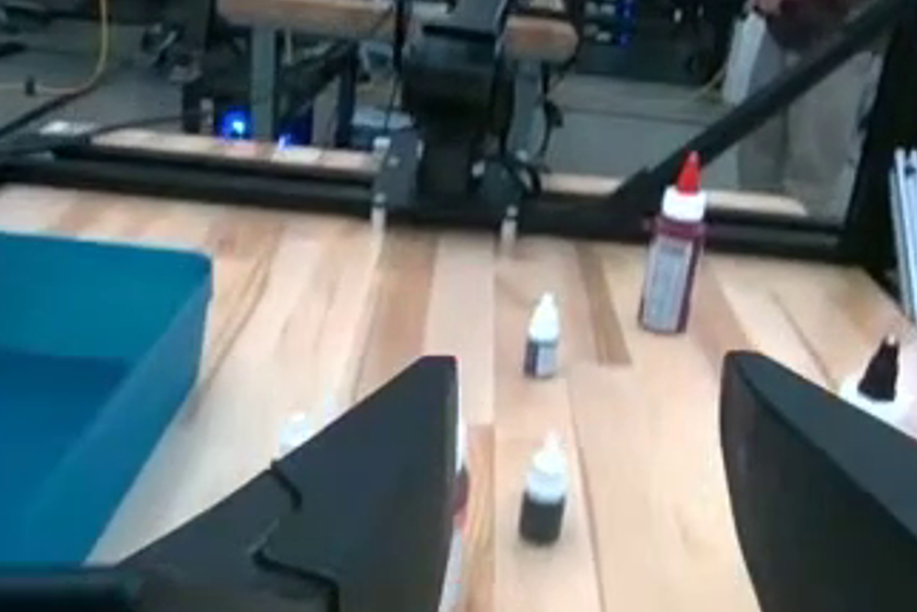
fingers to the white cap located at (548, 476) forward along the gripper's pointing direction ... 25.0 cm
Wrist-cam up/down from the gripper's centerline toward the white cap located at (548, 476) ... down
